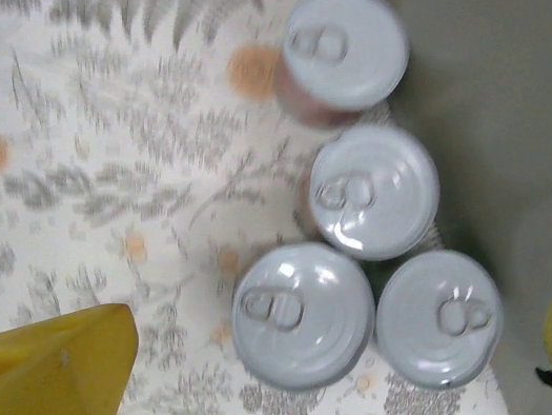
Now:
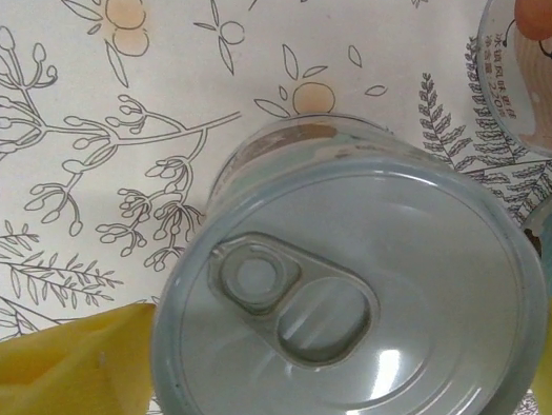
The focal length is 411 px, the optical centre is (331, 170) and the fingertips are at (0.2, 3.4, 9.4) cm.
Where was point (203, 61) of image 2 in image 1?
[172, 257]
